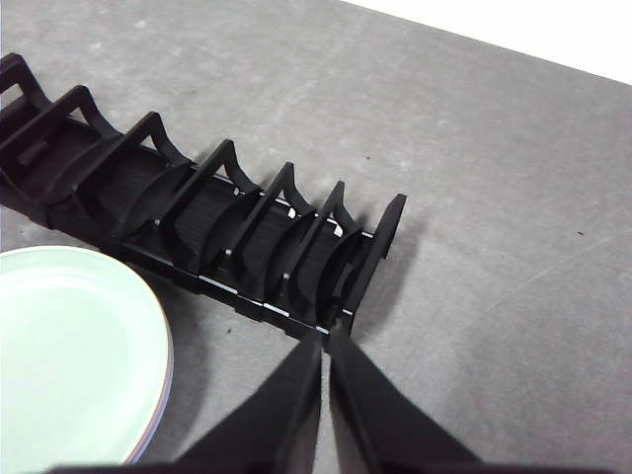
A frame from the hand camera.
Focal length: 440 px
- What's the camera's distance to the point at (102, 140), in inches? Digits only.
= 17.2
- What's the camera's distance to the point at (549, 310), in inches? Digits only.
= 15.4
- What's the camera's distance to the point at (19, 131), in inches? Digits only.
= 15.2
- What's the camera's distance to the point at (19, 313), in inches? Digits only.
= 13.8
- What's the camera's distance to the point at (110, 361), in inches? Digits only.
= 13.2
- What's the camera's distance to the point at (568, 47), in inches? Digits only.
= 23.5
